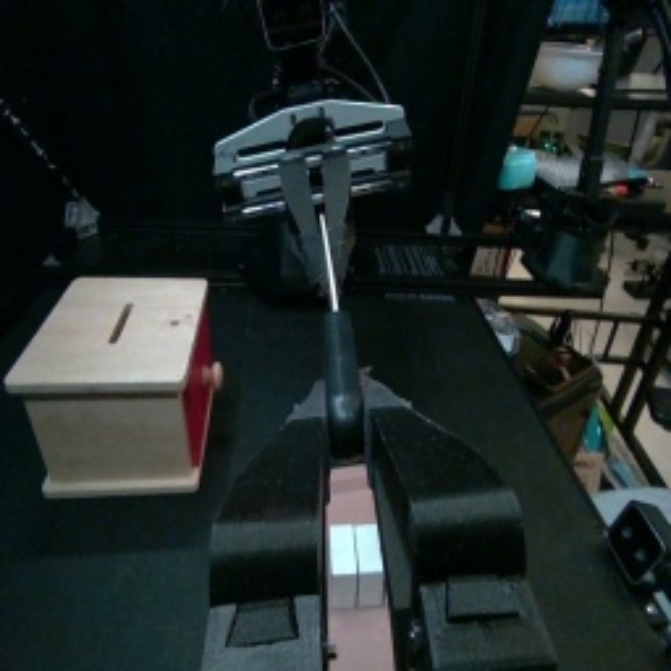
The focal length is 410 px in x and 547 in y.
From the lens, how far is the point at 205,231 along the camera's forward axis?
0.81m

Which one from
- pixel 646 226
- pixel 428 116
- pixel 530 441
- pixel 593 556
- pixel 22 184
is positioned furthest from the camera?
pixel 646 226

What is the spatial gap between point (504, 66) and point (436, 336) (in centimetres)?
42.8

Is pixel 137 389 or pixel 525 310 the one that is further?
pixel 525 310

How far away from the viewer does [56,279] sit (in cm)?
65.1

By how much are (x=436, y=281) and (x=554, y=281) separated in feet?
0.77

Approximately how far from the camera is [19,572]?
0.34m

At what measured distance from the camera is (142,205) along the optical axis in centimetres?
80.7

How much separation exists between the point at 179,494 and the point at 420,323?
0.39 m

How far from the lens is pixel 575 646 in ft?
1.09

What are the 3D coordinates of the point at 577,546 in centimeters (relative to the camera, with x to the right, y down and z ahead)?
(23.6, 15.2, 39.7)

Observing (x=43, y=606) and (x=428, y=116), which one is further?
(x=428, y=116)

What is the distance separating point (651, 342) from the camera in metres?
1.47

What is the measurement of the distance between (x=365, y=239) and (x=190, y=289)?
47.0cm

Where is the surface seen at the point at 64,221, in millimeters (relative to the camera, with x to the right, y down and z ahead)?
(-499, -162, 747)

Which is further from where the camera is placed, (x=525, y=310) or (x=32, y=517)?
(x=525, y=310)

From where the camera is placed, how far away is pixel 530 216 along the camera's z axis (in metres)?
0.83

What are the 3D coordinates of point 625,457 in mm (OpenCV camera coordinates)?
(1020, 313, 1437)

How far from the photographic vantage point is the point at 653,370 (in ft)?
4.68

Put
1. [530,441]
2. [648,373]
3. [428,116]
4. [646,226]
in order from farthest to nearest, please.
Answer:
1. [648,373]
2. [646,226]
3. [428,116]
4. [530,441]

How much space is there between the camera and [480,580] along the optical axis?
2.81 inches

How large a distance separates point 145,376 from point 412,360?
351 millimetres

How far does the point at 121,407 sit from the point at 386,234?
613 millimetres
